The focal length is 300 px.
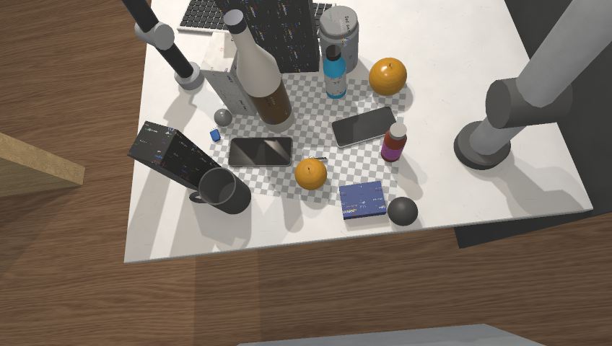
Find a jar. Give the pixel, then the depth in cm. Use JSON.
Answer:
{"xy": [340, 34], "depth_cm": 61.1}

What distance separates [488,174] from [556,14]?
0.337 meters

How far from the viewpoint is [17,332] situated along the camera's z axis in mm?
1410

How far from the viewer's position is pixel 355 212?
23.36 inches

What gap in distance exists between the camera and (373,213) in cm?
58.9

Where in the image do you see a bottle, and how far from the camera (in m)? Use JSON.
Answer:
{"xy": [260, 76], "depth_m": 0.522}

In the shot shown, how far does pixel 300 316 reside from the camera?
126.2 cm

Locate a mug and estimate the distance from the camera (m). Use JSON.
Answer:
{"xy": [221, 189], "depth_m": 0.673}

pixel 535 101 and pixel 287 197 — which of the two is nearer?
pixel 535 101

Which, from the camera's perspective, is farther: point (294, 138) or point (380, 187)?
point (294, 138)

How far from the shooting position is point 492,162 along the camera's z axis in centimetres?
58.1

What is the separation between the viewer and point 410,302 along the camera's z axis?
4.008 feet

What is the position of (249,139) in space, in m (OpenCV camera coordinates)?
(-0.133, -0.079, 0.703)

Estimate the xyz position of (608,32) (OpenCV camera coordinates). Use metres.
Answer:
(0.313, -0.146, 0.310)

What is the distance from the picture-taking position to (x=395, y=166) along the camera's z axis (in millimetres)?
641

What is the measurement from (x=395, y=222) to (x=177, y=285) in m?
1.188

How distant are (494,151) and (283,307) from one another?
3.433 feet

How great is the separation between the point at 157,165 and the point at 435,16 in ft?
2.412

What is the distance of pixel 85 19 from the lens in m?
2.058

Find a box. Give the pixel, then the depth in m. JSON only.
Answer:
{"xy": [225, 74], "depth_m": 0.581}

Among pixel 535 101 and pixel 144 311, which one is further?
pixel 144 311
